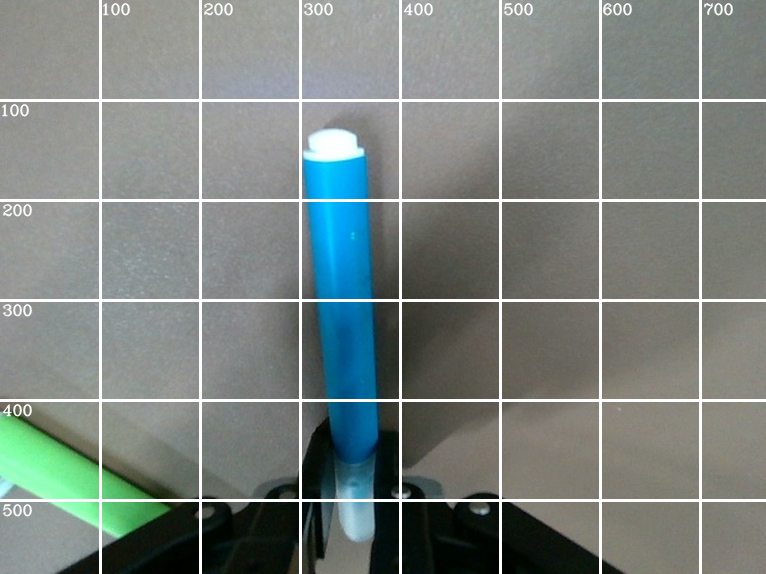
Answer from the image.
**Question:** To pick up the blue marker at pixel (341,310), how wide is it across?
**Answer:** roughly 14 mm

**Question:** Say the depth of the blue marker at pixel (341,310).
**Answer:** roughly 123 mm

